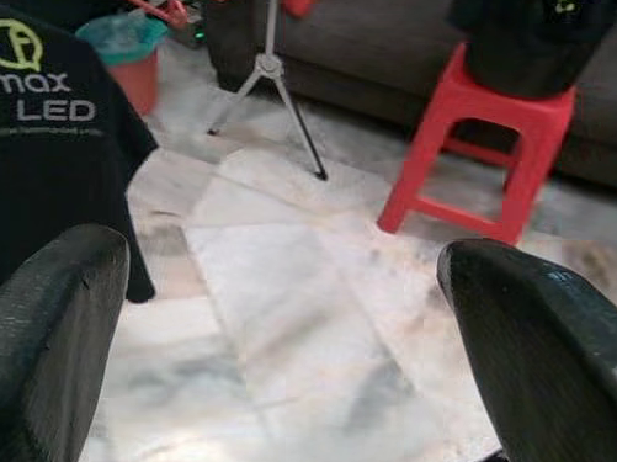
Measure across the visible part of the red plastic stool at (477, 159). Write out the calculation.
Real size ≈ 30.0 cm
Edges: (416, 132), (539, 186)
Size in the image = √((539 − 416)² + (186 − 132)²) = 134 px
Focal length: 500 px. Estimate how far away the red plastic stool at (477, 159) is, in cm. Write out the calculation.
Distance from the camera = focal length × real size ÷ size in the image = 500 × 30.0 ÷ 134 = 111.9 cm
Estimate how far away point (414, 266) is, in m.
1.256
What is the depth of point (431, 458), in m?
0.931
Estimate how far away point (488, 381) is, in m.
0.082
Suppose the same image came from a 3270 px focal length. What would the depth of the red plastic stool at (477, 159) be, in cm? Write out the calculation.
Distance from the camera = focal length × real size ÷ size in the image = 3270 × 30.0 ÷ 134 = 732.1 cm
